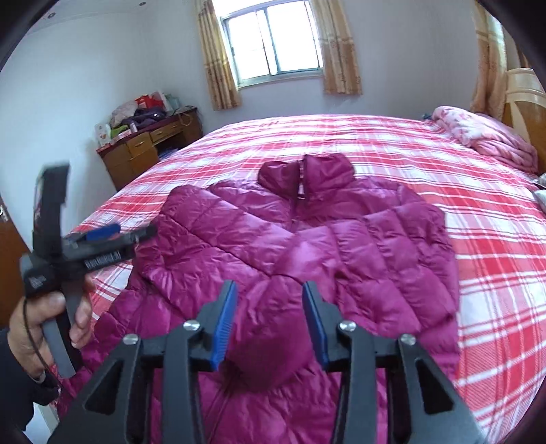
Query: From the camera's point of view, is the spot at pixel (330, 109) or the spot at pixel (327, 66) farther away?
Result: The spot at pixel (330, 109)
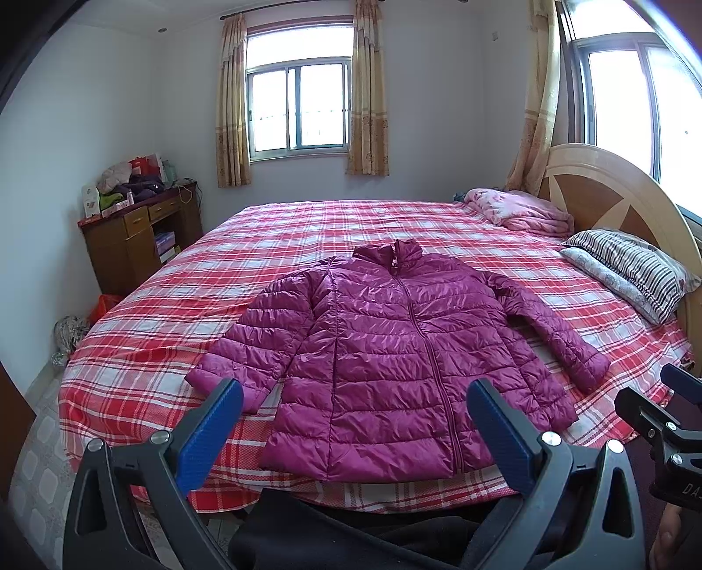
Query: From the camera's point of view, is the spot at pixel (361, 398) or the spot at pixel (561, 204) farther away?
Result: The spot at pixel (561, 204)
